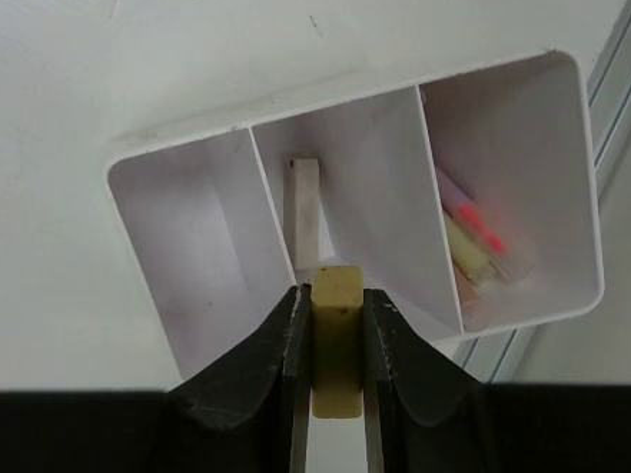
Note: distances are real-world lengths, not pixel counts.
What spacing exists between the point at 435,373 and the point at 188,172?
0.198 m

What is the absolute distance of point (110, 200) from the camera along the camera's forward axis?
252 mm

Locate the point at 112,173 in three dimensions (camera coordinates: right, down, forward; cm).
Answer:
(-8.9, -2.8, 24.9)

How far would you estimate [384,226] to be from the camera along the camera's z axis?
0.232 metres

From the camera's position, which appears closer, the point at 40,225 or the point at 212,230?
the point at 40,225

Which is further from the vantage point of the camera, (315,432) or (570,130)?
(315,432)

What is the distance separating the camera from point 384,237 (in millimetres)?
236

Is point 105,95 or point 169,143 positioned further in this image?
point 105,95

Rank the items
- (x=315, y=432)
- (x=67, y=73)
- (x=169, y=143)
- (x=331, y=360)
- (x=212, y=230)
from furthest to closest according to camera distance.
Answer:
(x=315, y=432) > (x=212, y=230) > (x=67, y=73) > (x=169, y=143) > (x=331, y=360)

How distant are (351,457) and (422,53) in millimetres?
241

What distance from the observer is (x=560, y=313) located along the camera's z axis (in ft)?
0.666

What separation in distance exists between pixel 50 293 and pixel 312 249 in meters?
0.123

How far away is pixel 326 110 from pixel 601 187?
28.2cm

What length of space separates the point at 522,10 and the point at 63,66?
0.812 ft

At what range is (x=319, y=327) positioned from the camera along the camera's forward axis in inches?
5.07

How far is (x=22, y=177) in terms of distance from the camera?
239 millimetres

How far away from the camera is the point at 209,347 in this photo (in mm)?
288

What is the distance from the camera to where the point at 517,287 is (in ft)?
0.723

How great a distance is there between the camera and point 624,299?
0.400 meters

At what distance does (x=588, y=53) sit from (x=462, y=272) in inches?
8.17

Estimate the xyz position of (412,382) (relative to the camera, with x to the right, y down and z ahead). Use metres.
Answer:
(0.014, 0.021, 0.082)

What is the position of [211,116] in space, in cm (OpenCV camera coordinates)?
(-4.6, -5.3, 24.9)

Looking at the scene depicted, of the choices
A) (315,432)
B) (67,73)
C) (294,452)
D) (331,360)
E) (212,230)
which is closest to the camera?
(294,452)
